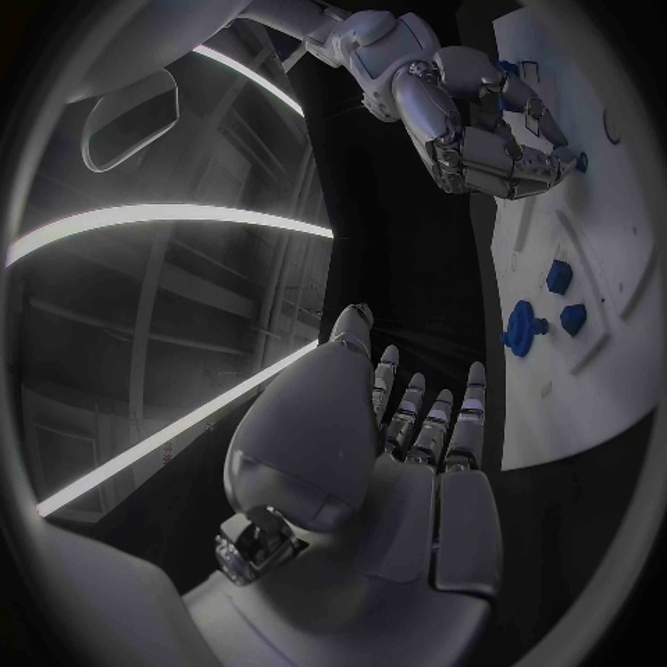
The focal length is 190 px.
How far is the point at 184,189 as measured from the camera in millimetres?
1439

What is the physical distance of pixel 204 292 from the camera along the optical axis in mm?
1797

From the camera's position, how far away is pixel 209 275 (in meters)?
1.84

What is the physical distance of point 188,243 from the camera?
157.6 centimetres

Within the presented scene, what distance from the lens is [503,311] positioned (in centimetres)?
24.6

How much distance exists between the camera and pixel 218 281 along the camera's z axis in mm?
1951
